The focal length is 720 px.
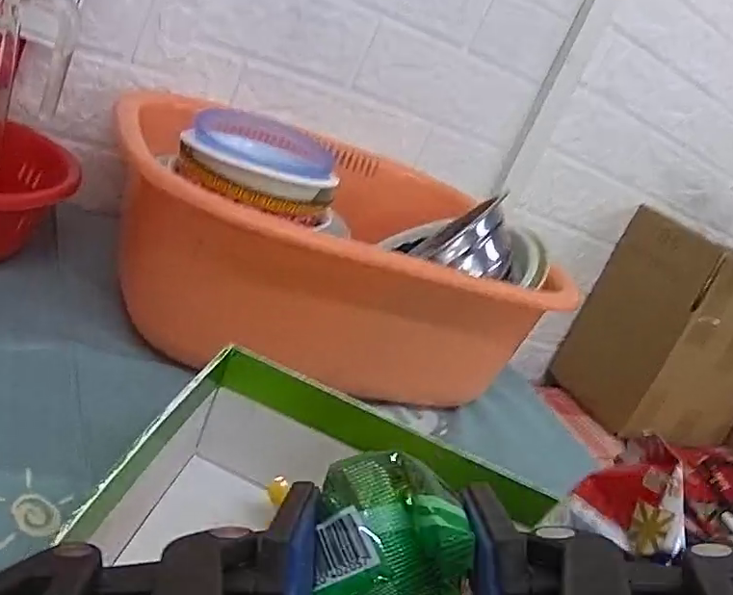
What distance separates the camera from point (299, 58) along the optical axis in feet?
1.929

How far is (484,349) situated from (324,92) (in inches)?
11.00

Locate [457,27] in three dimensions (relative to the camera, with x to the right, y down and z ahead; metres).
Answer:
(0.082, -0.250, 0.626)

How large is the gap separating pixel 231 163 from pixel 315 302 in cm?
10.3

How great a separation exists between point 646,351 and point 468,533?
724mm

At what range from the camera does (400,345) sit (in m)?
0.441

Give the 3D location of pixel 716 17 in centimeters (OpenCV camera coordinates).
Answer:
(40.6, -33.5, 72.7)

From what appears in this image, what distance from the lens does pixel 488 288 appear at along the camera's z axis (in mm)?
417

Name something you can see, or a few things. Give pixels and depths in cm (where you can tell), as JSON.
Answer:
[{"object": "green snack packet", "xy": [388, 556], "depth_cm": 12.9}, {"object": "green-rimmed white box", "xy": [181, 445]}]

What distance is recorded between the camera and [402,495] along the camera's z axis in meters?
0.138

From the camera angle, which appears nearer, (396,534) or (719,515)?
(396,534)

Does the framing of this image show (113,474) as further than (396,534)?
Yes

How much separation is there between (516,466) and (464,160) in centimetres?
33.6

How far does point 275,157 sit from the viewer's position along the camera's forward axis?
44.9cm

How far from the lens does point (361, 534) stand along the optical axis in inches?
5.14

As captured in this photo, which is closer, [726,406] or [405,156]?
[405,156]

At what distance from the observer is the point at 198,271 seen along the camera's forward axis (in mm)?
386

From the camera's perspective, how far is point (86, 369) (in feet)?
1.247
